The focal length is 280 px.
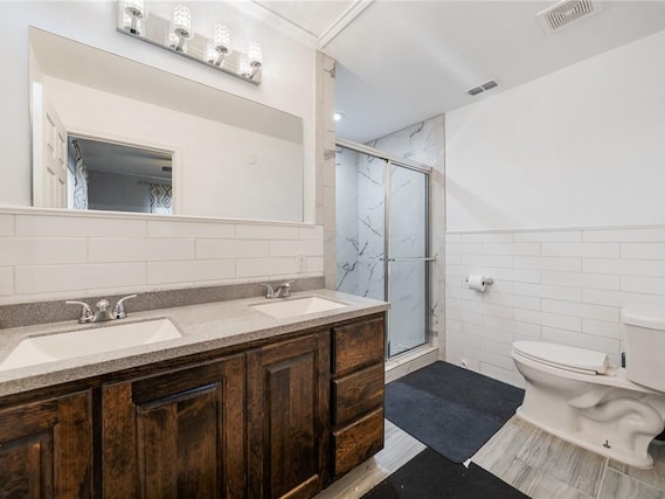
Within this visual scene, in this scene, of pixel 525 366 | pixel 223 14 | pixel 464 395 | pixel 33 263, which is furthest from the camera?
pixel 464 395

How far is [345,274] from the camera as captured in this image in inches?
108

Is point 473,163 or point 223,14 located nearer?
point 223,14

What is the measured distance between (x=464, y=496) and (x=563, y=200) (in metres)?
1.97

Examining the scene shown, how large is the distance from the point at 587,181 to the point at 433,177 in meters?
1.15

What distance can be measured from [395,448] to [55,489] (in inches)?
59.0

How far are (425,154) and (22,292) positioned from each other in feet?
9.97

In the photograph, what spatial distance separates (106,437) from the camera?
72 centimetres

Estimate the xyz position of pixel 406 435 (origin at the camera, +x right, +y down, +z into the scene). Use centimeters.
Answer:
(43, 111, 173)

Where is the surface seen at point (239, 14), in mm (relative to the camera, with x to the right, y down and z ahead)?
(-521, -1294, 1541)

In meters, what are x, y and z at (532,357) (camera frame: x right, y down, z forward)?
(1.21, 0.65, 1.80)

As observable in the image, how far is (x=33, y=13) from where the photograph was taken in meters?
1.02

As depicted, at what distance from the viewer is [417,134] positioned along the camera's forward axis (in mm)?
2998

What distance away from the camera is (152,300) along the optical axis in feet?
4.00

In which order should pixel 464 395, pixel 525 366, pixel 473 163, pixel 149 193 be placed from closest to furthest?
pixel 149 193 < pixel 525 366 < pixel 464 395 < pixel 473 163

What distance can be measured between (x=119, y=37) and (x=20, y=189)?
768 millimetres

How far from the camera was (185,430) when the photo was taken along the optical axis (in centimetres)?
84

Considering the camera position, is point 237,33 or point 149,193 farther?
point 237,33

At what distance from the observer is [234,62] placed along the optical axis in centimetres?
151

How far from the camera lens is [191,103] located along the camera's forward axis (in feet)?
4.56

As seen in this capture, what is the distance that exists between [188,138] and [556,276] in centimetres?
256

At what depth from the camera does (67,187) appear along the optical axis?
1075mm

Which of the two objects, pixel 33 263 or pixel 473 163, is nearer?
pixel 33 263
